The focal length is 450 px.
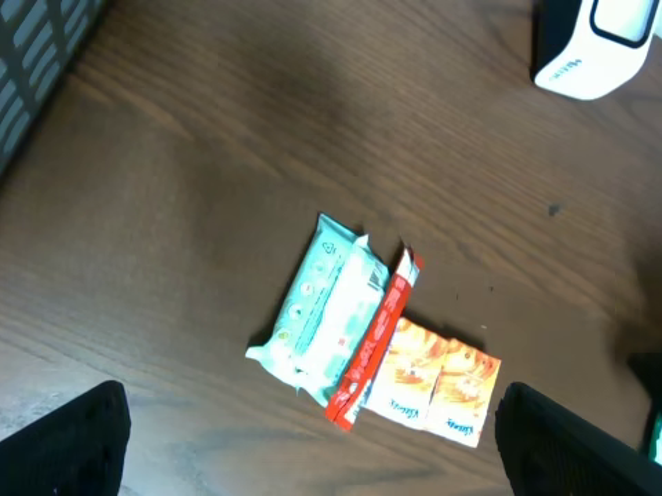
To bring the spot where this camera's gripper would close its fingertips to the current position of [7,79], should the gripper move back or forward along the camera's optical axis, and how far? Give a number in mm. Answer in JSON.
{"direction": "forward", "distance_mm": 104}

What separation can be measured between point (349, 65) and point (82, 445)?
37.5 centimetres

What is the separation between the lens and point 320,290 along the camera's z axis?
13.26 inches

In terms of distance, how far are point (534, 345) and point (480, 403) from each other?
0.330ft

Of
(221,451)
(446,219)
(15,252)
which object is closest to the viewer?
(15,252)

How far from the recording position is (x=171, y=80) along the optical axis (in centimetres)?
33.5

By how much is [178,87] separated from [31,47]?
135mm

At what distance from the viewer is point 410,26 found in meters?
0.419

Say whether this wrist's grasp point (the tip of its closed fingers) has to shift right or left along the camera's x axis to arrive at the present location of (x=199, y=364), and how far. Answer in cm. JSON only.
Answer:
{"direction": "left", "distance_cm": 9.0}

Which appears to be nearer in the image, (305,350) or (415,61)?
(305,350)

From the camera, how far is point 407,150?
1.320 feet

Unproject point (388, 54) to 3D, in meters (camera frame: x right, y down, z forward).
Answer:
(0.051, -0.175, 0.407)

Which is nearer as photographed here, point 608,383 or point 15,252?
point 15,252

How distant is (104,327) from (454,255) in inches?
11.47

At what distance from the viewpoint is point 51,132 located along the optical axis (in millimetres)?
301

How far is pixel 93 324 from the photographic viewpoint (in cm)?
29.8

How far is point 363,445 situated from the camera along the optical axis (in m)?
0.358

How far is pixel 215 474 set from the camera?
0.315 m

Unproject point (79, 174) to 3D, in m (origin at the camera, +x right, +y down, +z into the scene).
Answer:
(-0.177, -0.052, 0.305)

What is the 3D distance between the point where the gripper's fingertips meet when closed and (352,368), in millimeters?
241

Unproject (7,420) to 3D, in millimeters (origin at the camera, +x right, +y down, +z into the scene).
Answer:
(-207, 111, 274)

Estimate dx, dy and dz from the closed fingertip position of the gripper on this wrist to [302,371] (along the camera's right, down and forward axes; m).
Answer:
(-0.015, 0.056, 0.229)

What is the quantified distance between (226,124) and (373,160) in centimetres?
12.6

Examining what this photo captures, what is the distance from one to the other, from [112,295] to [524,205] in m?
0.375

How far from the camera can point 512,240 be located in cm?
43.3

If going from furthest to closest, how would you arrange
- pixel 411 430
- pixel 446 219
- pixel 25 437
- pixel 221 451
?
pixel 446 219
pixel 411 430
pixel 221 451
pixel 25 437

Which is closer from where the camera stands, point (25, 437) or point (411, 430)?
point (25, 437)
